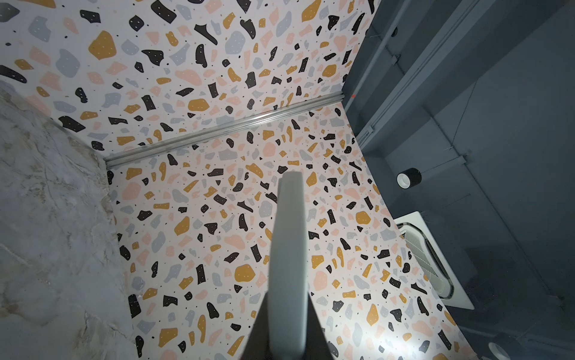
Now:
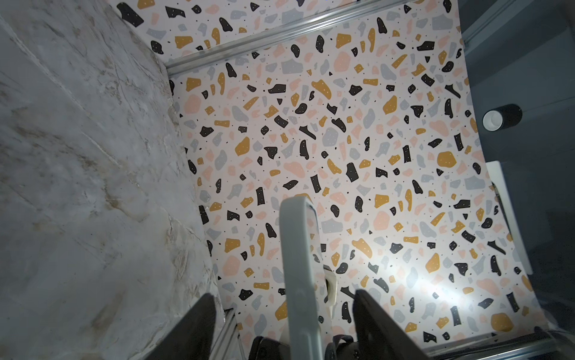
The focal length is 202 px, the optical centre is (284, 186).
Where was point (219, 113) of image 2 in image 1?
[159, 197]
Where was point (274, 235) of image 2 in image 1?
[216, 315]
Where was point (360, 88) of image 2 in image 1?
[286, 168]
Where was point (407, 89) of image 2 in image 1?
[322, 167]
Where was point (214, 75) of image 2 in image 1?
[155, 165]
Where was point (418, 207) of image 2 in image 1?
[349, 262]
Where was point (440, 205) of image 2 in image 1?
[367, 257]
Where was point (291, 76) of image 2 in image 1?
[227, 161]
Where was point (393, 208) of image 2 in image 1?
[328, 266]
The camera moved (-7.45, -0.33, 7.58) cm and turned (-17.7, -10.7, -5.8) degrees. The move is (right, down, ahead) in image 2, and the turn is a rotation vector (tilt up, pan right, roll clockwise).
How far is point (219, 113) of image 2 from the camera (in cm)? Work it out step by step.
Same point in image 1: (159, 197)
Lens distortion: small
Corrected for the turn = (159, 197) rotated by (17.7, 10.7, 5.8) degrees = (205, 125)
Disparity in x = 205 - 219 = -14 px
Pixels from centre = 205 - 284 = -79 px
Depth = (focal length × move right - pixels from centre × move ahead) / disparity = (202 × (-7.45) - (-79) × 7.58) / (-14) = (-1504.9 - (-598.82)) / (-14) = -906.08 / (-14) = 64.7 cm
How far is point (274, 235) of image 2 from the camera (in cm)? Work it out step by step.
Same point in image 1: (216, 315)
Lens distortion: small, but non-square pixels can throw off triangulation
Estimated depth ≈ 63.7 cm
